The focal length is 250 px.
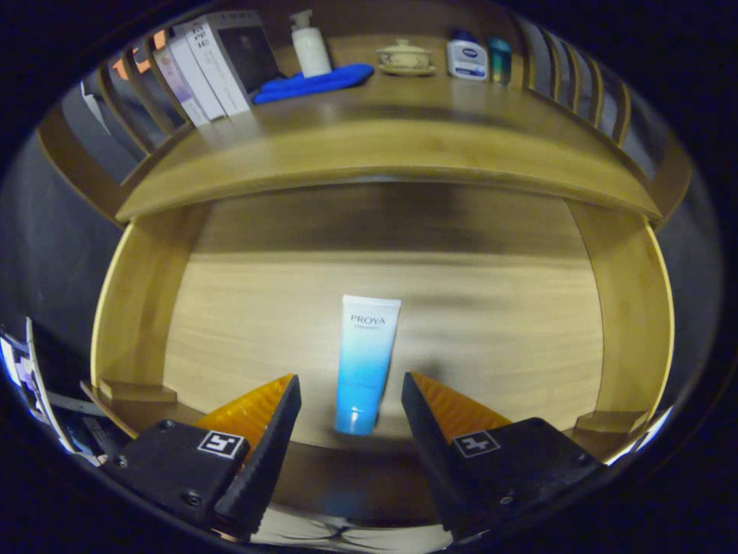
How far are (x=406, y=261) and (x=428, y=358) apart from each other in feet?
0.336

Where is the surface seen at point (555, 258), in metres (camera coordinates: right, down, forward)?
(0.204, -0.024, 0.212)

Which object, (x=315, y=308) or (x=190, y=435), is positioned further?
(x=315, y=308)

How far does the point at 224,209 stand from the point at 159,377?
0.265 meters

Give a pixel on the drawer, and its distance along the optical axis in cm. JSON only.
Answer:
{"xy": [510, 338], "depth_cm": 18.5}

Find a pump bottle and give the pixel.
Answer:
(310,45)

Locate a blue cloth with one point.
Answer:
(314, 83)

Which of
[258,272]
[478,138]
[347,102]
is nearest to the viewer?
[478,138]

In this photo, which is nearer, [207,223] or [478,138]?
[478,138]

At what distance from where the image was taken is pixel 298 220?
266 millimetres

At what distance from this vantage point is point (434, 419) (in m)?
0.084

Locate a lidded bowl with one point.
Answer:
[404,58]

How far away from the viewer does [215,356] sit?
19.9 cm

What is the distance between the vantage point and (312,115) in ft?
0.554

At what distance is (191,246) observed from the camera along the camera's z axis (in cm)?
25.8

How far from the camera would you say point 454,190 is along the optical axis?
26.9 centimetres

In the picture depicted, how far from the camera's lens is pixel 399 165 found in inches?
4.65

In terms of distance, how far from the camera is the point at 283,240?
0.255m

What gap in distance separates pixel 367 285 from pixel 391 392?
0.360 feet

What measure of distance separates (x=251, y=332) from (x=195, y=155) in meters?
0.214

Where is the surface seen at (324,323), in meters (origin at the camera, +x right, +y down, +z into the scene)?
(-0.039, 0.047, 0.212)

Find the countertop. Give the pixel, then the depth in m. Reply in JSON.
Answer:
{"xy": [395, 146], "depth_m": 0.128}
